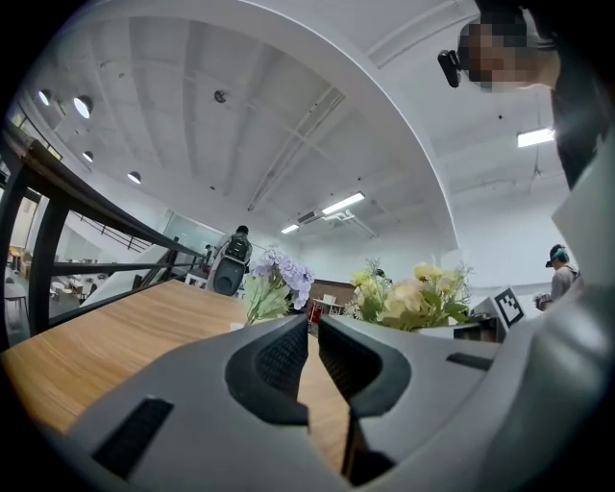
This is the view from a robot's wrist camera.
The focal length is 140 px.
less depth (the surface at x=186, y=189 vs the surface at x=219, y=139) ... the surface at x=219, y=139
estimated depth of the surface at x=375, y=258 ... 11.8 feet
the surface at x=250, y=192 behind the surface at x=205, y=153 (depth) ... 5.0 feet
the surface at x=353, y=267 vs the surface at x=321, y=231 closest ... the surface at x=353, y=267
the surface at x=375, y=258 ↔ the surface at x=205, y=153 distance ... 18.3 feet
